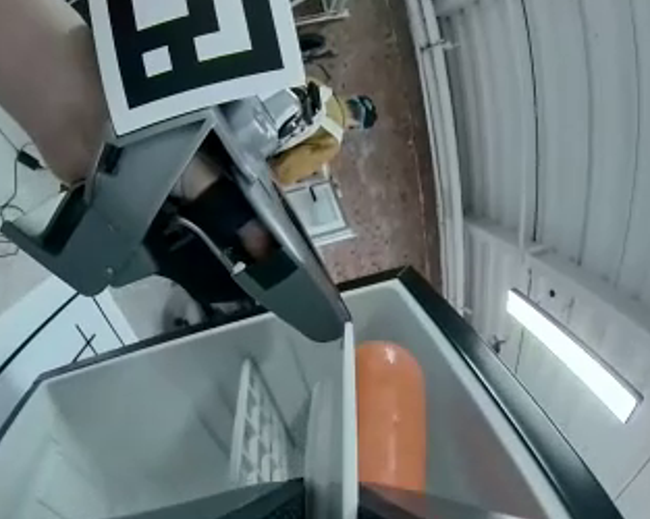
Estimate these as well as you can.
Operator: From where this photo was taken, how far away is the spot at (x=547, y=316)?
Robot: 1.68 m
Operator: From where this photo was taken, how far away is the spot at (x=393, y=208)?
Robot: 2.93 m
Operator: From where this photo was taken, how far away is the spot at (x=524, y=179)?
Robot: 1.92 m
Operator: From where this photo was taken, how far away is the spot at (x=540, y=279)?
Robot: 2.14 m
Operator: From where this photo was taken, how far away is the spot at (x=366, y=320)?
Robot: 0.28 m
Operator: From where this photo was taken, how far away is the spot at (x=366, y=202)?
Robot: 2.87 m
